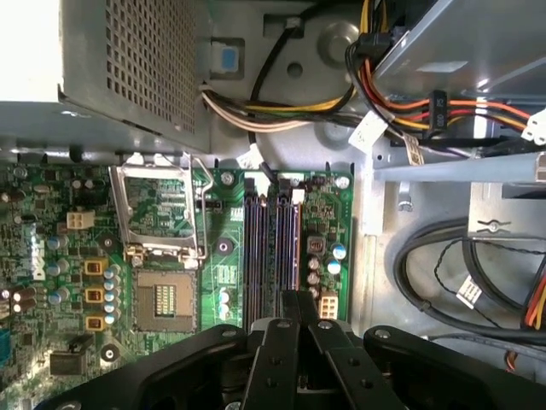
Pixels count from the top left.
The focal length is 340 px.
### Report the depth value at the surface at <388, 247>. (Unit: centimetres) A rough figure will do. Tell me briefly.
Close to 23 centimetres.

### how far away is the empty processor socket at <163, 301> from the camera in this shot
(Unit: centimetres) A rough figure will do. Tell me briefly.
Approximately 22 centimetres.

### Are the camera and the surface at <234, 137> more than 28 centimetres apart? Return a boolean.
false

